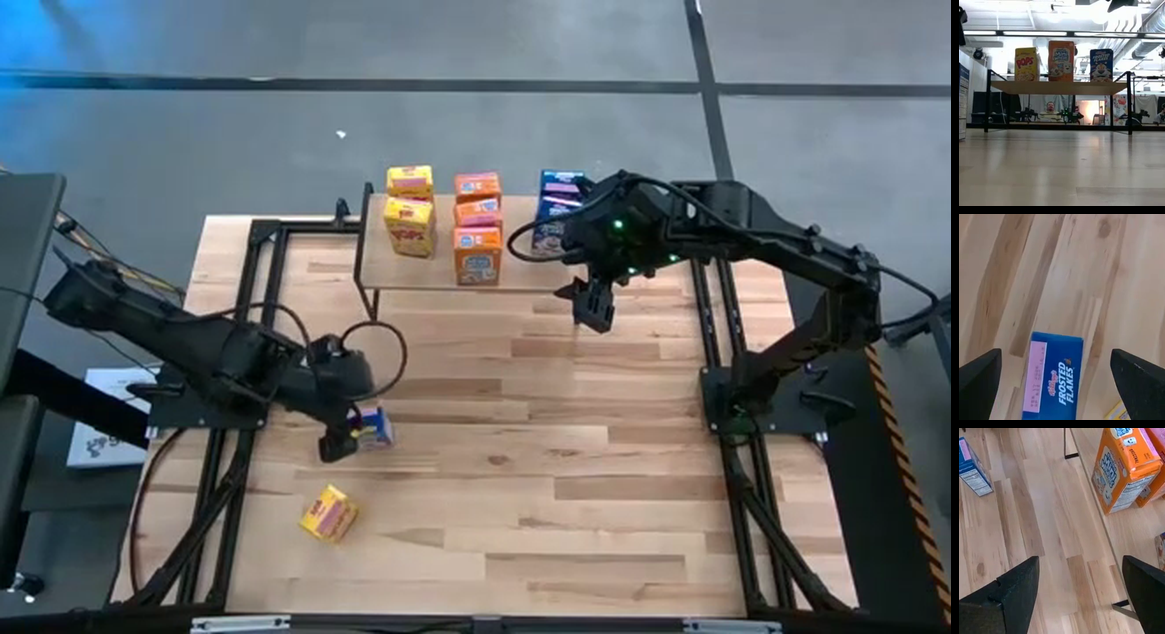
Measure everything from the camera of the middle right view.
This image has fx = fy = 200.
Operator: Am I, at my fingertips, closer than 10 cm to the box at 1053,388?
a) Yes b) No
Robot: a) Yes
